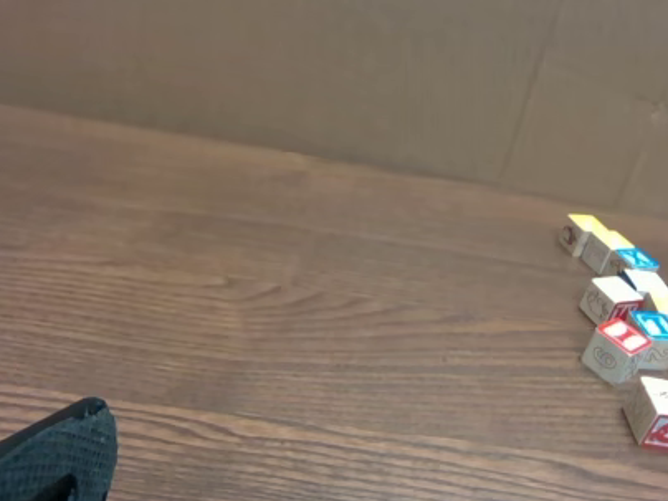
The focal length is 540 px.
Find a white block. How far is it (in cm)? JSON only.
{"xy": [657, 404], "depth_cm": 31.7}
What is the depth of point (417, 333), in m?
0.378
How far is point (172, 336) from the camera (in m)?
0.332
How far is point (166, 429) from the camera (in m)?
0.275
